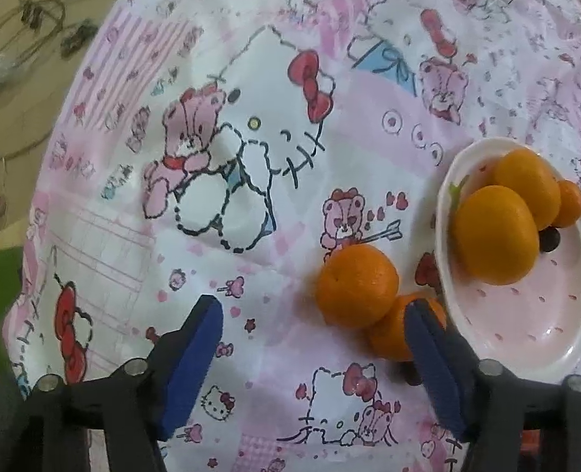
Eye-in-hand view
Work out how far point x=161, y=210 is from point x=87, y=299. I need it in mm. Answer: ~65 mm
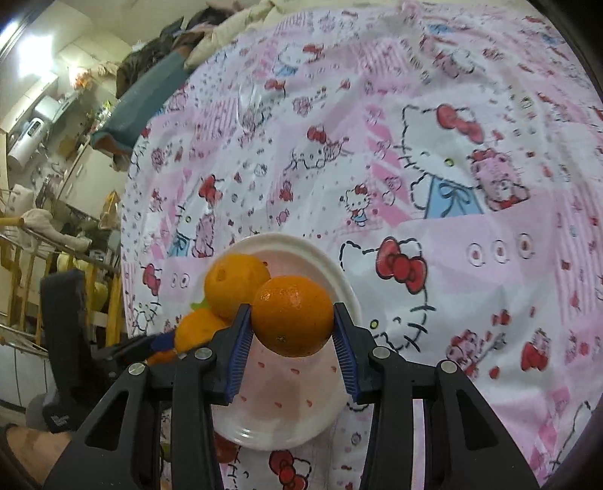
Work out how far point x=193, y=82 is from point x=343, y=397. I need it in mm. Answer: ~612 mm
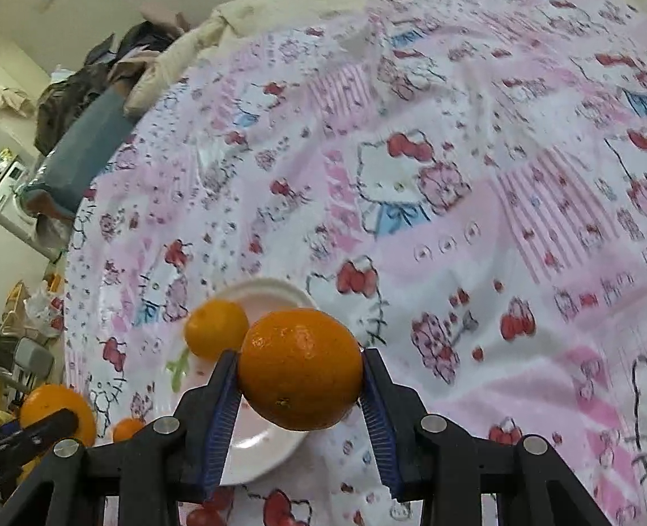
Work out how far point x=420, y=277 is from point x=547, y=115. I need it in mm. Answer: ~214 mm
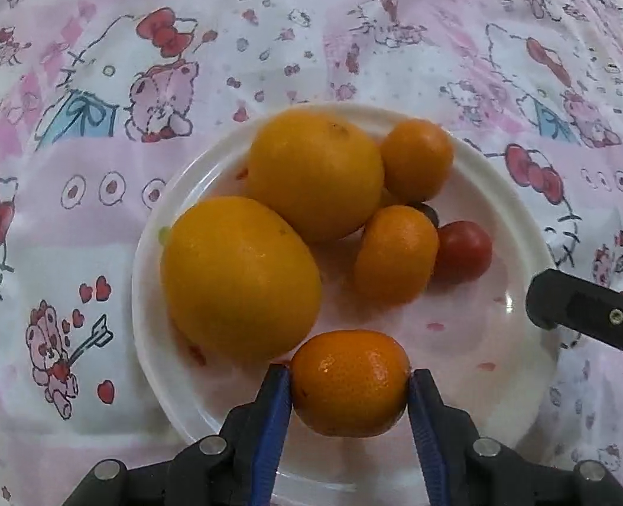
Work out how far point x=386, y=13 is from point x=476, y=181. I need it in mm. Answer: ~157 mm
